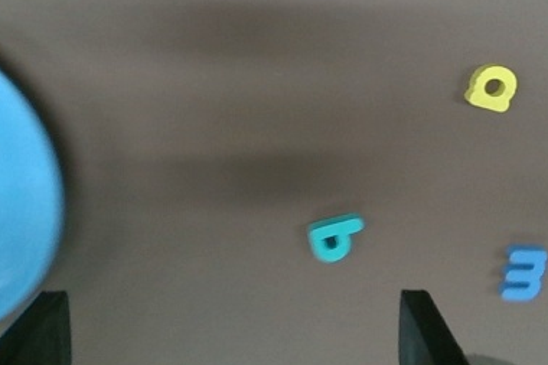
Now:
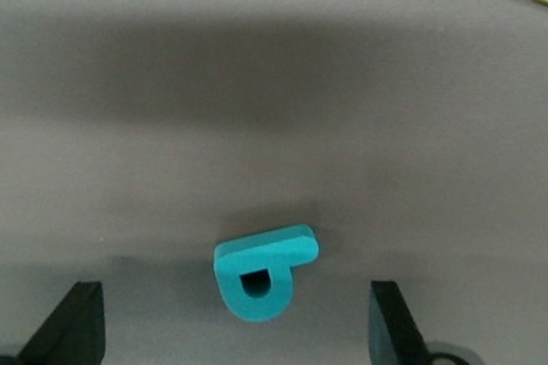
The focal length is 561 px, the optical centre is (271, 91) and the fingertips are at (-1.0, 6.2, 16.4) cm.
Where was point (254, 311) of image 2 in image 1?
[329, 256]
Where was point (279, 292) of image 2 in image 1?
[343, 246]
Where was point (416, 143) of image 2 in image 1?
[411, 171]
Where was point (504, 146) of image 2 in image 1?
[456, 173]
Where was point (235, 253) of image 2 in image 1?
[319, 228]
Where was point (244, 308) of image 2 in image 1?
[324, 255]
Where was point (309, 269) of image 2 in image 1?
[358, 233]
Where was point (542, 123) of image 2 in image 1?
[475, 161]
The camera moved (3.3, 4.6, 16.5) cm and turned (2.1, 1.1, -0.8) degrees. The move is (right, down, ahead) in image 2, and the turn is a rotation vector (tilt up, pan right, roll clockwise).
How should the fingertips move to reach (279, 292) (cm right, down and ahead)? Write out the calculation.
Same point in image 1: (343, 246)
Lens distortion: small
Without the rotation = (343, 246) rotated by (-2.1, -1.1, 0.8) degrees = (330, 269)
Shift in x = 330 − 279 = 51 px
Pixels from centre = 330 − 271 = 59 px
Depth = (focal length × move right − pixels from centre × move ahead) / shift = (561 × 3.3 − 59 × 16.5) / 51 = (1851.3 − 973.5) / 51 = 877.8 / 51 = 17.2 cm
Right of the camera = (x − centre x) × depth / focal length = (279 − 271) × 17.2 / 561 = 0.2 cm
Down from the camera = (y − centre y) × depth / focal length = (292 − 91) × 17.2 / 561 = 6.2 cm
Offset = (right, down, depth) − fingertips = (0.2, 6.2, 17.2) − (-1.0, 6.2, 16.4) = (1.2, 0.0, 0.8) cm
Would closing now pinch that exact spot? maybe
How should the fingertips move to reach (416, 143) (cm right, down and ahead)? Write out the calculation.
Same point in image 1: (411, 171)
Lens distortion: small
Without the rotation = (411, 171) rotated by (-2.1, -1.1, 0.8) degrees = (399, 194)
Shift in y = 194 − 143 = 51 px
Pixels from centre = 194 − 91 = 103 px
Depth = (focal length × move down − pixels from centre × move ahead) / shift = (561 × 4.6 − 103 × 16.5) / 51 = (2580.6 − 1699.5) / 51 = 881.1 / 51 = 17.3 cm
Right of the camera = (x − centre x) × depth / focal length = (416 − 271) × 17.3 / 561 = 4.5 cm
Down from the camera = (y − centre y) × depth / focal length = (143 − 91) × 17.3 / 561 = 1.6 cm
Offset = (right, down, depth) − fingertips = (4.5, 1.6, 17.3) − (-1.0, 6.2, 16.4) = (5.5, -4.6, 0.9) cm
Would closing now pinch that exact spot? no
